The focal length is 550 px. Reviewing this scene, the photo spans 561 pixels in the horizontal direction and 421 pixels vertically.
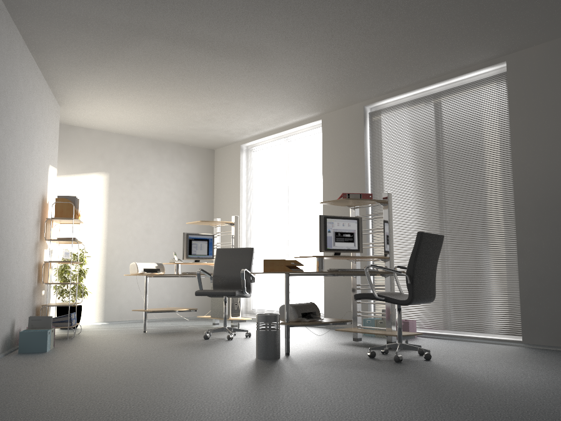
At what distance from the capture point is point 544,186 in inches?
212

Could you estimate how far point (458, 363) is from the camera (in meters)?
4.37

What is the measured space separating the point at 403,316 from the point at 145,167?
193 inches

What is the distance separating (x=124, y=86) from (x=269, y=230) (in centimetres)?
322

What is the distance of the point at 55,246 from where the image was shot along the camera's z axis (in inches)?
320

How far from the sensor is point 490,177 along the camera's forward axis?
19.4ft

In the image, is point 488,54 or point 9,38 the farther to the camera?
point 488,54

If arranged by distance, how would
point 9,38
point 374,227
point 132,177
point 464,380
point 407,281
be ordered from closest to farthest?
point 464,380 < point 407,281 < point 9,38 < point 374,227 < point 132,177

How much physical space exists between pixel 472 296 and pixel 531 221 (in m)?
1.06

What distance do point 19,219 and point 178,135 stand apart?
3.91m

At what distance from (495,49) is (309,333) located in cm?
387

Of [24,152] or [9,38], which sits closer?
[9,38]

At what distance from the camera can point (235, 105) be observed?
7.48 m

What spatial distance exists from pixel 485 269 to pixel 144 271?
4.22 metres

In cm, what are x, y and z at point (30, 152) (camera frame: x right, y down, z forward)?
(-263, -61, 586)

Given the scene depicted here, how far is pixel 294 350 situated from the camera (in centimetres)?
523

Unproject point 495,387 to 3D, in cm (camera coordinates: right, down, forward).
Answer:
(133, 109, 342)

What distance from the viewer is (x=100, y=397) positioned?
3212 millimetres

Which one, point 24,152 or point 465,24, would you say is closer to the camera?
point 465,24

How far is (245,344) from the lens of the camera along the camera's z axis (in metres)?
5.69

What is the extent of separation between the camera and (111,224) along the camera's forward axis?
871cm

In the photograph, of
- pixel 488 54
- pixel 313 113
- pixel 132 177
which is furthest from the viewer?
pixel 132 177

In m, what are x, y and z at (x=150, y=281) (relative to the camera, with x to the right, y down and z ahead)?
(-2.11, 1.15, 9.03)
